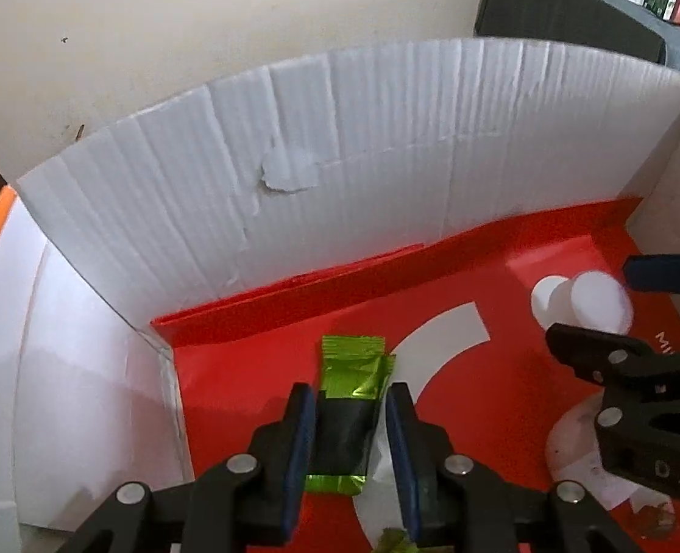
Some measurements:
**Please verify whether the lens is less than 7.4 cm from the surface at 548,424. Reply YES or NO.**
NO

**Need depth of the surface at 470,72 from the camera.**
10.1 cm

**Camera-to-surface at 515,45 range?**
9.5 cm

**Which lies at a shorter distance from the camera: the surface at 278,489 or the surface at 591,405?**
the surface at 278,489

**Quick one: the surface at 235,292 nearer the lens than the surface at 316,83? Reply YES or NO.**
NO

